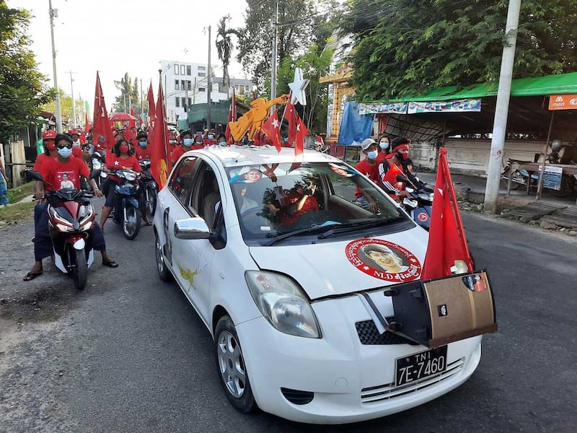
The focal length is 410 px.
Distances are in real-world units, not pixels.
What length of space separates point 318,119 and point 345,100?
8233mm

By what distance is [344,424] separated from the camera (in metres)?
2.54

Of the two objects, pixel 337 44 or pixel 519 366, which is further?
pixel 337 44

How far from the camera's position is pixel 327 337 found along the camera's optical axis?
2209mm

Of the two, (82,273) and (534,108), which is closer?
(82,273)

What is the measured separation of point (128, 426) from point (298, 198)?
1.99m

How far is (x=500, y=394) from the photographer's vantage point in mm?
2846

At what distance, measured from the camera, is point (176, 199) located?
4.37 metres

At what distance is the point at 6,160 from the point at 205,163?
13.6 m

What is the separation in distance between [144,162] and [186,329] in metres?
5.92

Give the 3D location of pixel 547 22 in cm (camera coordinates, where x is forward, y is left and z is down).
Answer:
(983, -617, -462)

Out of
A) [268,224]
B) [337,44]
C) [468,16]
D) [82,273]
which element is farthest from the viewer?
[337,44]

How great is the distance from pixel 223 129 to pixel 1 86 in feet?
83.6

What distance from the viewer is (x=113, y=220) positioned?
7879mm

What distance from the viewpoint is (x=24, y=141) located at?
759 inches

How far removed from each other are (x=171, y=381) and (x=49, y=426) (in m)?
0.77

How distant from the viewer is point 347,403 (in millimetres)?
2189

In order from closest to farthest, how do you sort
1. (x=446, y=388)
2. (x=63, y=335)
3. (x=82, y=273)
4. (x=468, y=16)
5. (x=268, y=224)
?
(x=446, y=388), (x=268, y=224), (x=63, y=335), (x=82, y=273), (x=468, y=16)

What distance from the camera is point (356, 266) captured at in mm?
2592

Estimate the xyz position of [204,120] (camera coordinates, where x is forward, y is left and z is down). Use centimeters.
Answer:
(3472, 708, -811)

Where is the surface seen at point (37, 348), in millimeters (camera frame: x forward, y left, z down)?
(3473, 2118, 1115)

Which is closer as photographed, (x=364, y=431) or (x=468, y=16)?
(x=364, y=431)

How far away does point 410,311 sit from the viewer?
2.22 metres
